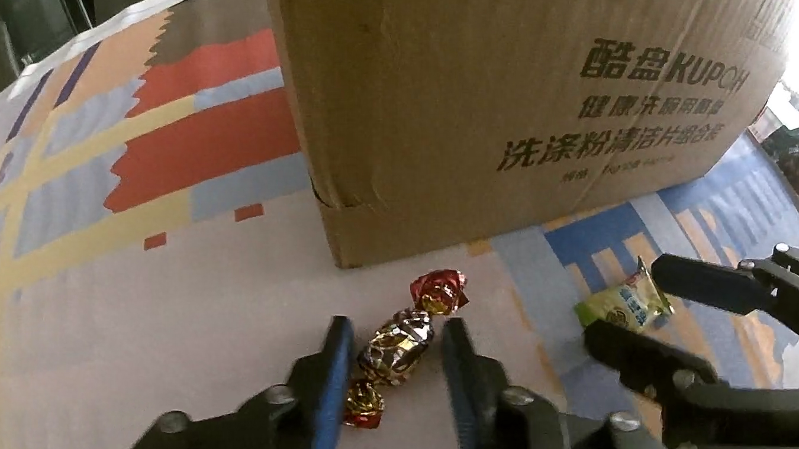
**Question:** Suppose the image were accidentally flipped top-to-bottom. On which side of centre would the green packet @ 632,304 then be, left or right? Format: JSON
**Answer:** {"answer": "right"}

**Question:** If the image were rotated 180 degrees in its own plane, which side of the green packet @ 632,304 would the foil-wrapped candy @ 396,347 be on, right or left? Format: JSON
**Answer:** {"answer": "right"}

